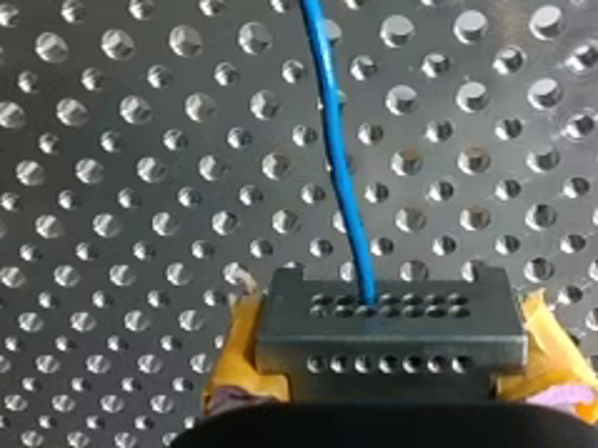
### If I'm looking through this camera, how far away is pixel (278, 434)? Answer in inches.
Approximately 3.1 in.

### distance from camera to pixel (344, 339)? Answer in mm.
Somewhere near 112 mm.

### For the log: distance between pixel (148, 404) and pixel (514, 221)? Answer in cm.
It comes to 15.9 cm.

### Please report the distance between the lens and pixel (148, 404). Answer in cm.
29.9 cm from the camera.

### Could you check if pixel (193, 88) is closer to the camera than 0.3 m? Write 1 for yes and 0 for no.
1

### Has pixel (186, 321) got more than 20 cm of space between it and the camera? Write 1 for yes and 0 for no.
1

